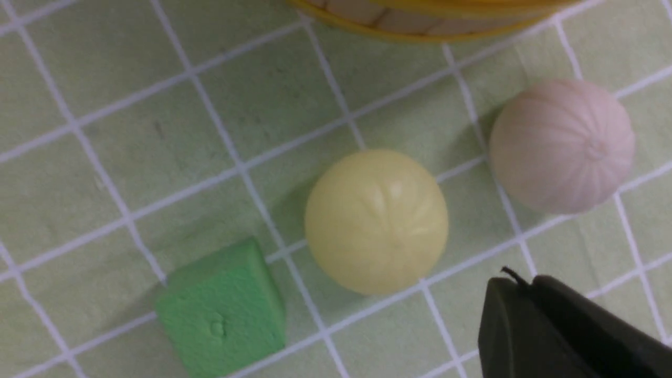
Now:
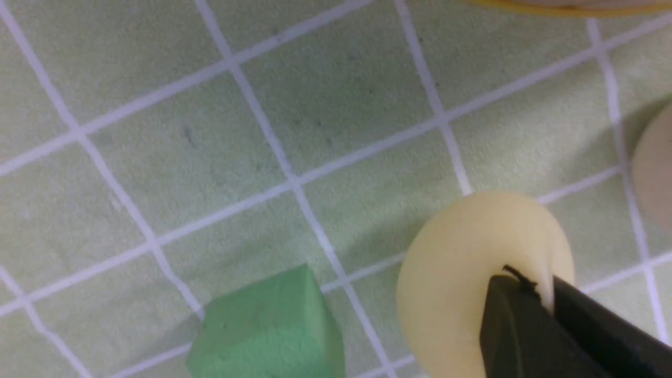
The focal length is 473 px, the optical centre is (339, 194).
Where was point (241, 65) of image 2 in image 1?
[198, 75]
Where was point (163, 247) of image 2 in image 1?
[135, 221]
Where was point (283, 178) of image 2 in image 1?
[232, 164]
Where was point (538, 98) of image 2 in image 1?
[417, 103]
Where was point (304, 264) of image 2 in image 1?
[251, 237]
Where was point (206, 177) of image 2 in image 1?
[172, 162]
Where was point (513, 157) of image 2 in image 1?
[403, 146]
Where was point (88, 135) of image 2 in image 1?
[81, 127]
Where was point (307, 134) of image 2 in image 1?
[249, 128]
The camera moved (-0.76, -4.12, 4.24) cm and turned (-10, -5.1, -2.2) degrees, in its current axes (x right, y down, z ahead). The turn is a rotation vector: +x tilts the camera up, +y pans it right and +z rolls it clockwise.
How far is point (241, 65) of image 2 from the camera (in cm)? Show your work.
In image 1: (198, 75)
Lens distortion: small
Without the rotation = (198, 75) rotated by (10, 5.1, 2.2) degrees = (242, -19)
Shift in y = -19 − 65 = -84 px
Pixels from centre = -19 − 194 = -213 px
Depth = (focal length × move down − pixels from centre × move ahead) / shift = (473 × (-4.12) − (-213) × 4.24) / (-84) = (-1948.76 − (-903.12)) / (-84) = -1045.64 / (-84) = 12.4 cm
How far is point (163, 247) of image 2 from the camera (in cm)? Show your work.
In image 1: (135, 221)
Lens distortion: small
Without the rotation = (135, 221) rotated by (10, 5.1, 2.2) degrees = (183, 132)
Shift in y = 132 − 247 = -115 px
Pixels from centre = 132 − 194 = -62 px
Depth = (focal length × move down − pixels from centre × move ahead) / shift = (473 × (-4.12) − (-62) × 4.24) / (-115) = (-1948.76 − (-262.88)) / (-115) = -1685.88 / (-115) = 14.7 cm
